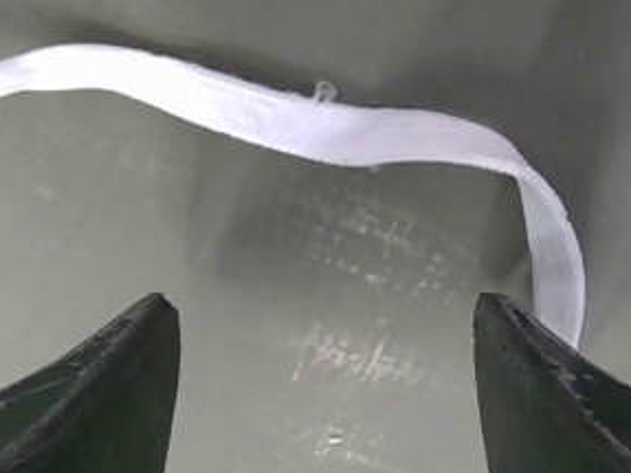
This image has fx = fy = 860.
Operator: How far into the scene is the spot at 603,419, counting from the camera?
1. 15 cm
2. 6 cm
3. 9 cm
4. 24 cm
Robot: 3.
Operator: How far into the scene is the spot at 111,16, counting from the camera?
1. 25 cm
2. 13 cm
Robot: 2.
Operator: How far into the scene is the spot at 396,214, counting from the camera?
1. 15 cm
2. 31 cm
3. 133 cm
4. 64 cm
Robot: 1.
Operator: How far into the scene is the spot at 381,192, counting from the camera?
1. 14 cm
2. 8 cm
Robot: 1.
